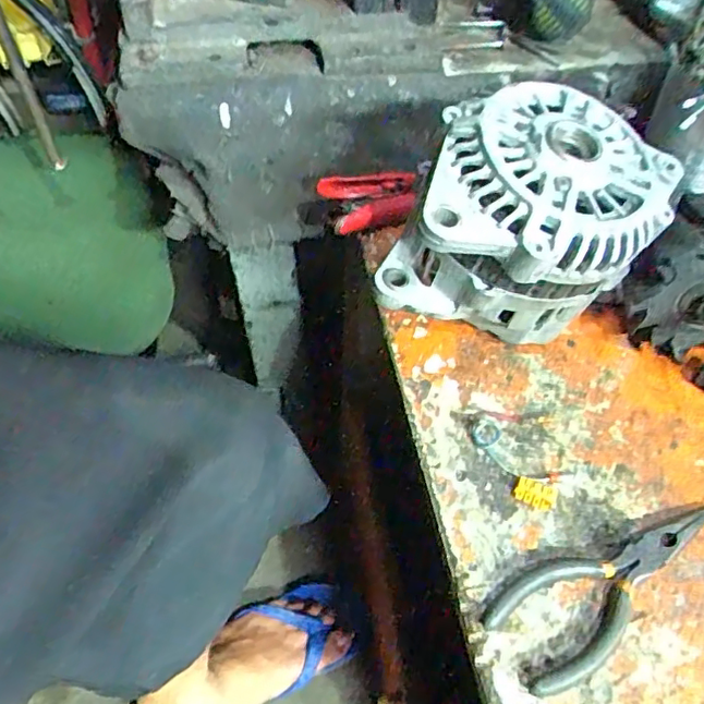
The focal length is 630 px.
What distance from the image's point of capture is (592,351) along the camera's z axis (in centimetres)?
44.4

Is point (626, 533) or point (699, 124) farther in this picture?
point (699, 124)

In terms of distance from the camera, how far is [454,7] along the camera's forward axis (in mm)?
596

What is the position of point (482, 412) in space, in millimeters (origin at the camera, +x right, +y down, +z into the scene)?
(84, 39, 408)

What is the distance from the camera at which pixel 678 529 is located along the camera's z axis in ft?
1.163

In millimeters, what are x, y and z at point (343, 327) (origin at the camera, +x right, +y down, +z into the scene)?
(-9, -27, 693)

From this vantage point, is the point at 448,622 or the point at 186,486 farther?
the point at 448,622

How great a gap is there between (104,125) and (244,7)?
0.465m

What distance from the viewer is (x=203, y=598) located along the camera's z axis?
45.4 centimetres

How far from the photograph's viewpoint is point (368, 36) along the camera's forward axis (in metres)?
0.506

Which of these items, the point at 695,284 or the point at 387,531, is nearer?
the point at 695,284

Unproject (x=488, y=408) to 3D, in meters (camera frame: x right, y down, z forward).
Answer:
(0.089, 0.036, 0.411)

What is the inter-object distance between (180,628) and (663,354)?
0.393 metres

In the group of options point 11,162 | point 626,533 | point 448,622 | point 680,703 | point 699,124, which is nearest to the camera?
point 680,703

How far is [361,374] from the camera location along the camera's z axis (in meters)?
0.731

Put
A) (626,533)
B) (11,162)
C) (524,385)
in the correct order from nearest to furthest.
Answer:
1. (626,533)
2. (524,385)
3. (11,162)

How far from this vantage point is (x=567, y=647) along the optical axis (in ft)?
1.061

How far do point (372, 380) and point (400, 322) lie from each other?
0.285 m

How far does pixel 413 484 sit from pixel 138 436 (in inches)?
19.86

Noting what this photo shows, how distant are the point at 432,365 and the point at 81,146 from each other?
62.7 centimetres

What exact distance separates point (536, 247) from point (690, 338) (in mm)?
163

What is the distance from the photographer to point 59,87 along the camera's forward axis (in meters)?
0.895

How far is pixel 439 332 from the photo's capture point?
0.451 m
